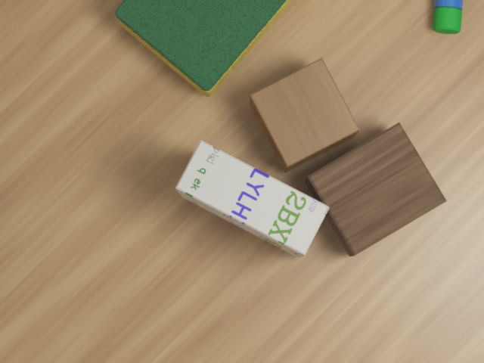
distance camera to the block located at (303,115): 76.6 cm
point (241,151) / the block located at (303,115) distance: 5.8 cm
depth at the box located at (251,200): 72.2 cm
point (482,33) depth estimate: 81.3 cm
point (336,234) range from camera: 79.7 cm
sensor-to-point (113,211) distance: 80.7 cm
dist point (113,211) to the box located at (251,200): 11.6 cm
